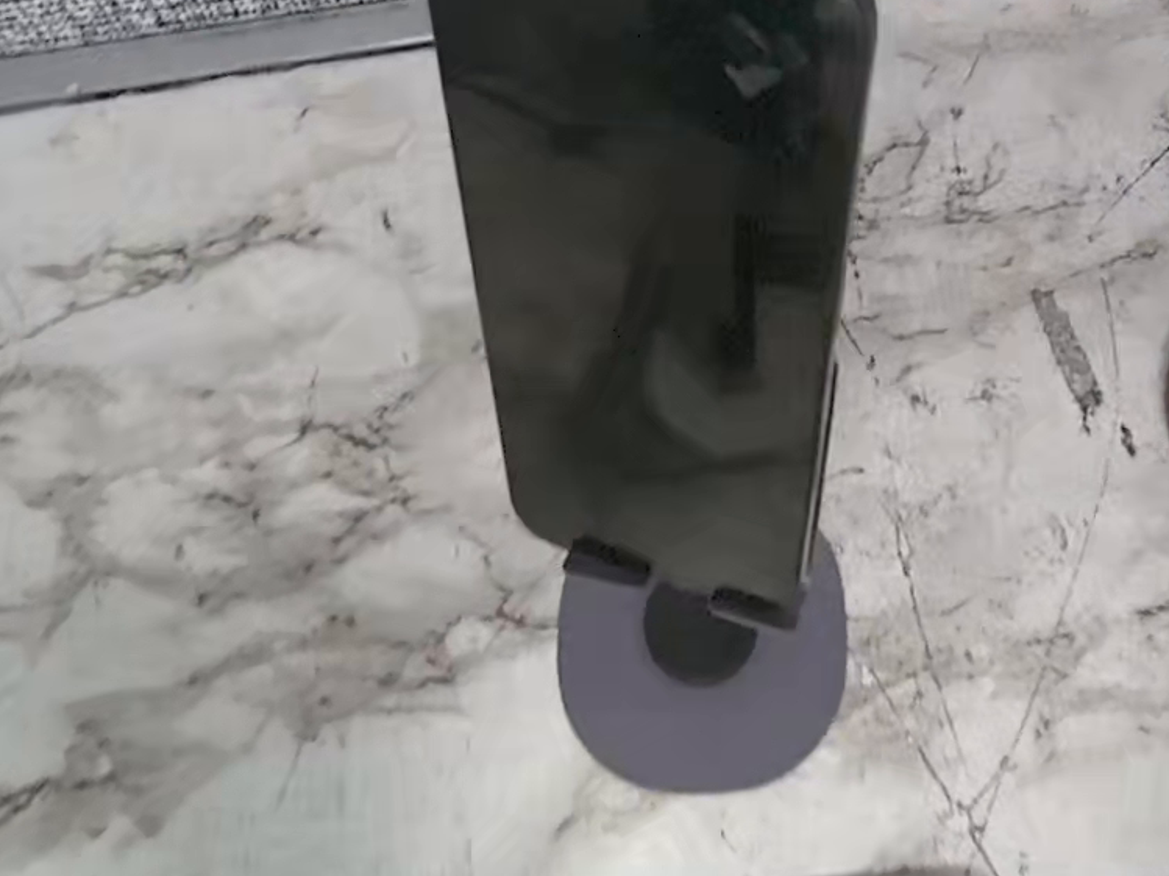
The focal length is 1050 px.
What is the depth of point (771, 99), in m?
0.16
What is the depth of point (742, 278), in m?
0.18
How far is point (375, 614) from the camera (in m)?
0.31
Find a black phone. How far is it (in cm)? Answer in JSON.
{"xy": [651, 46], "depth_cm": 15.7}
